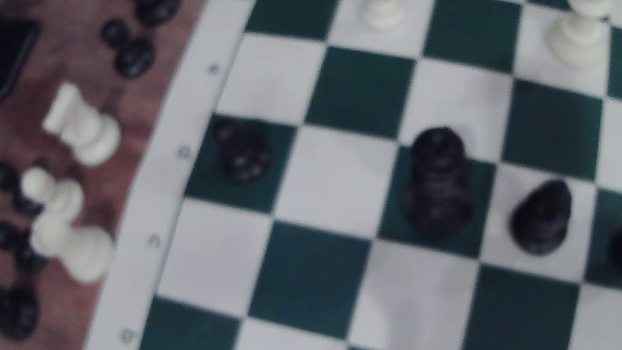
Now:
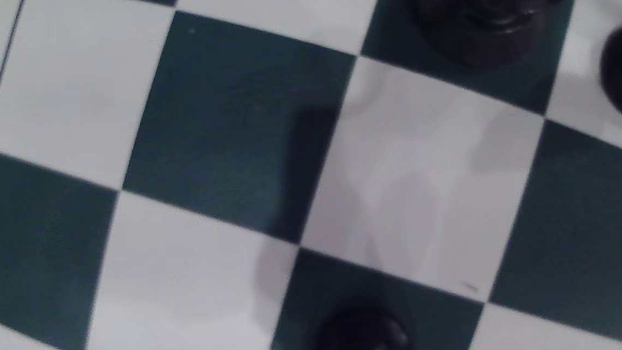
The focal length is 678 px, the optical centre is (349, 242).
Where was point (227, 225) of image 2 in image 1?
[307, 334]
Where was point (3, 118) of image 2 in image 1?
[169, 277]
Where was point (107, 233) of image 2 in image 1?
[237, 342]
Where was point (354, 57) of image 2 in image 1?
[372, 240]
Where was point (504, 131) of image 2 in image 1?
[456, 272]
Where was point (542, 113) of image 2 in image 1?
[477, 258]
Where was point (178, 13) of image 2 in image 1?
[275, 221]
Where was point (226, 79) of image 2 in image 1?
[304, 255]
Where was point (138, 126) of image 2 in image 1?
[255, 282]
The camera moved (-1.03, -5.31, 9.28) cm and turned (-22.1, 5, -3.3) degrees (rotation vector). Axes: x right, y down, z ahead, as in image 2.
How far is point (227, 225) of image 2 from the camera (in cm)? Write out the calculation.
In image 1: (307, 334)
Lens distortion: small
With the camera's turn undone = (307, 334) rotated by (22.1, -5, 3.3) degrees = (247, 63)
Disparity in y = 63 − 225 = -162 px
Pixels from centre = 63 − 242 = -179 px
Depth = (focal length × move down − pixels from centre × move ahead) ÷ disparity = (678 × (-5.31) − (-179) × 9.28) ÷ (-162) = (-3600.18 − (-1661.12)) ÷ (-162) = -1939.06 ÷ (-162) = 12.0 cm
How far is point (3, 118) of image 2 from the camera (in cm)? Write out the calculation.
In image 1: (169, 277)
Lens distortion: too large to triangulate
Estimated depth ≈ 12.1 cm
